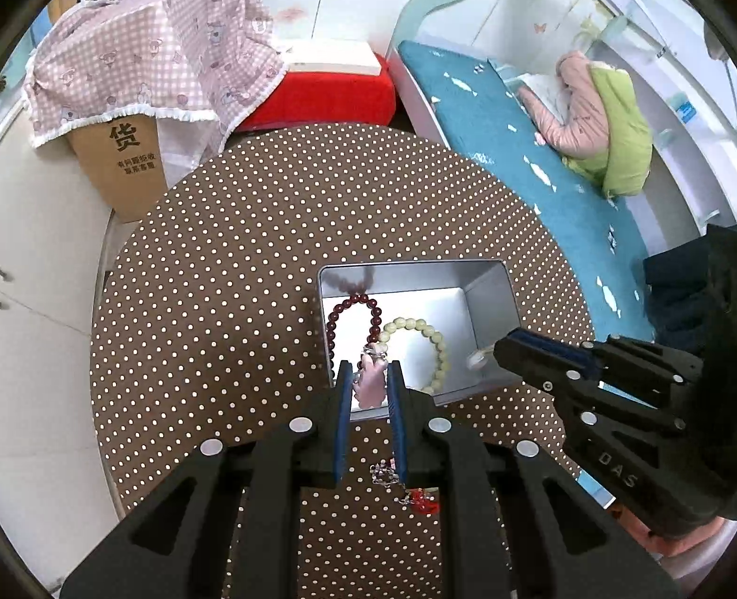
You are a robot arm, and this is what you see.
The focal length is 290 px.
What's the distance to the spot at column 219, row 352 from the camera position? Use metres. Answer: Approximately 0.197 m
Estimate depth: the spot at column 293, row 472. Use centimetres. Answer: Approximately 6.0 cm
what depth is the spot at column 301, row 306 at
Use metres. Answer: Approximately 0.223 m
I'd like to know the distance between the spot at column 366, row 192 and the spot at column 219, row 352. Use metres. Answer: Approximately 0.197 m
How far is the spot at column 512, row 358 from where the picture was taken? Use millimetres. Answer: Approximately 135 mm
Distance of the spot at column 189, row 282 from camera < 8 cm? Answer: No
